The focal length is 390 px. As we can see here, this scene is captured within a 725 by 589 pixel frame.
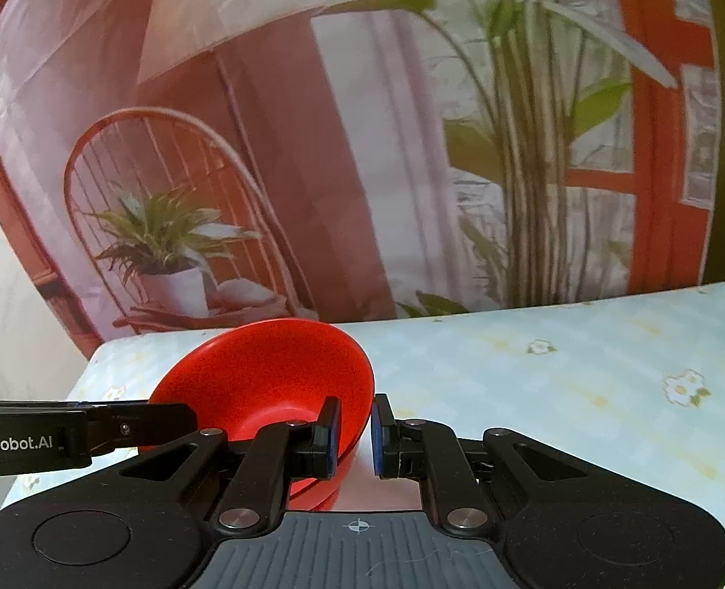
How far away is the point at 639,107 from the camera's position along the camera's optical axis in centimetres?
26.1

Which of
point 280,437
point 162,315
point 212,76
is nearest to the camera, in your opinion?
point 280,437

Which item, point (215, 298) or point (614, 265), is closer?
point (614, 265)

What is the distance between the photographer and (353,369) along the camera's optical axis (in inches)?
6.71

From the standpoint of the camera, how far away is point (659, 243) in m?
0.328

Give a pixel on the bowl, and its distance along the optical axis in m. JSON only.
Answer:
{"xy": [268, 376], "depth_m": 0.200}

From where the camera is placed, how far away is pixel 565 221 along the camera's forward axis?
35.5 centimetres

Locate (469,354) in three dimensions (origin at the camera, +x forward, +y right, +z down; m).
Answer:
(0.342, 0.097, 0.054)

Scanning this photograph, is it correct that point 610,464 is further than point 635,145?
No

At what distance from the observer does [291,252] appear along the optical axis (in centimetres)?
47.8

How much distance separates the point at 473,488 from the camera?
2.43 inches

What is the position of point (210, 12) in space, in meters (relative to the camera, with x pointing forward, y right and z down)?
(0.298, -0.154, -0.294)

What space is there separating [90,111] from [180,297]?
0.324 meters

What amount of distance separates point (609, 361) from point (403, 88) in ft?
1.004

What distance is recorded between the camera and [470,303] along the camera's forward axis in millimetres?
457

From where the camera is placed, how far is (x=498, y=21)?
0.853 feet

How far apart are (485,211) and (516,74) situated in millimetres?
146

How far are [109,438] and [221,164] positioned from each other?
1.188ft
